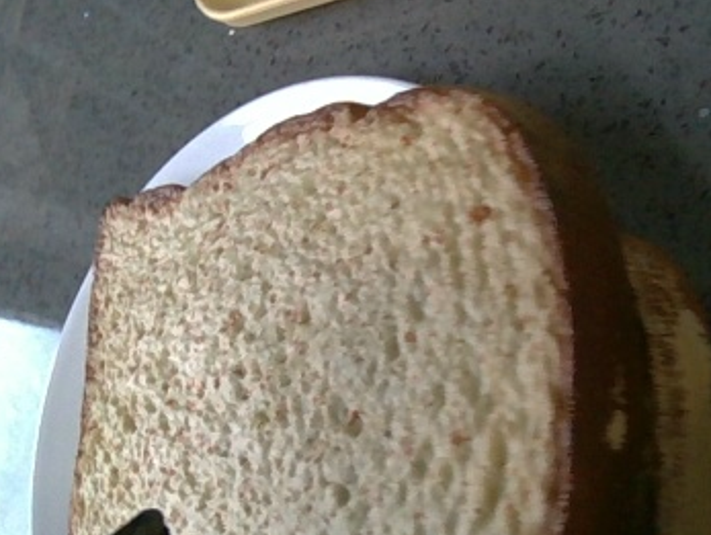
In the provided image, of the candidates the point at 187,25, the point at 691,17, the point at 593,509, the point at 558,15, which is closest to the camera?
the point at 593,509

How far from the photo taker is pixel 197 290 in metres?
0.177

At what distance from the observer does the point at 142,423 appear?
0.601 feet

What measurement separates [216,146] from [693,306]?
0.541 ft

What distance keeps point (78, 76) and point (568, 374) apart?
343 millimetres

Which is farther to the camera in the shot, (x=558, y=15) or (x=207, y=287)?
(x=558, y=15)

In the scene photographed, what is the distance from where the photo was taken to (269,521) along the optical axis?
140 millimetres

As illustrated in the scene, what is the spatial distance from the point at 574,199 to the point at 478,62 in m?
0.127

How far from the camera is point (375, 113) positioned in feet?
0.483

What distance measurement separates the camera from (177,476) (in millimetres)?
167

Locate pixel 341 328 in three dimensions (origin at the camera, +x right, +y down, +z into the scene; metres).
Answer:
(-0.002, 0.011, 0.138)

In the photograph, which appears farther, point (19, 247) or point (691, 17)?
point (19, 247)

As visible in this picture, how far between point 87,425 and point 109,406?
0.45 inches

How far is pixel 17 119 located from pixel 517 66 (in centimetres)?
29.1

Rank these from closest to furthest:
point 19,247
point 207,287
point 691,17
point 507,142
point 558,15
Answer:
point 507,142 < point 207,287 < point 691,17 < point 558,15 < point 19,247

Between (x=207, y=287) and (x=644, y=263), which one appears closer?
(x=644, y=263)

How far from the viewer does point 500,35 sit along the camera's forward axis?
23.2cm

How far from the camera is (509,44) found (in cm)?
22.9

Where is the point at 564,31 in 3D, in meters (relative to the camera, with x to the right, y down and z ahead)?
(0.055, -0.062, 0.218)

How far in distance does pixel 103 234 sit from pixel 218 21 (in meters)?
0.138

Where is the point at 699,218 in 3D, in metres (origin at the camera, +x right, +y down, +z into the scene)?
(0.077, -0.011, 0.177)

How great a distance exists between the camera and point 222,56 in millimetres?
320

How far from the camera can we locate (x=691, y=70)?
190 millimetres
